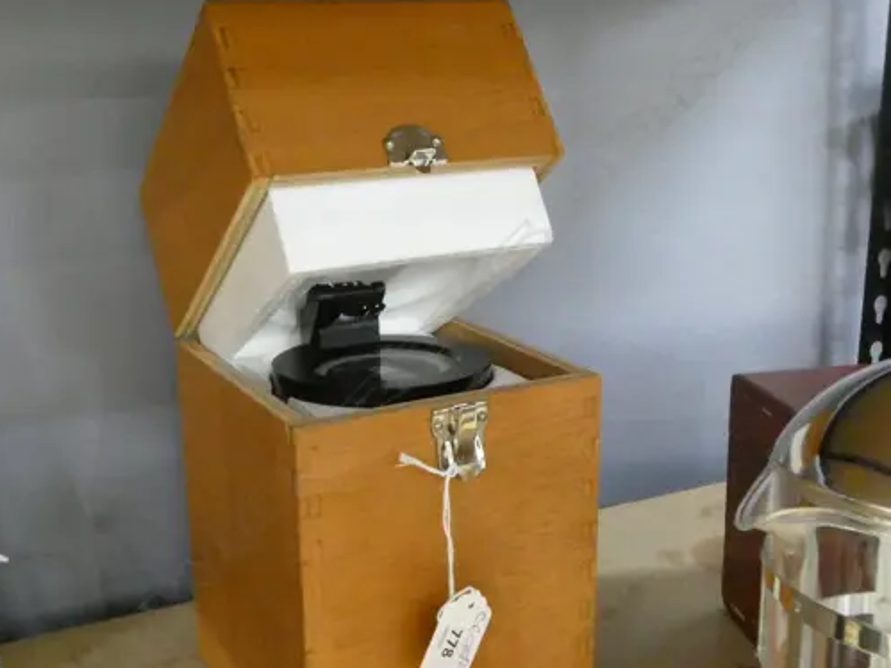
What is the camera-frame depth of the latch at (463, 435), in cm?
66.4
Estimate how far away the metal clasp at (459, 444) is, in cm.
66.4
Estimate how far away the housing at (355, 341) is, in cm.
74.3
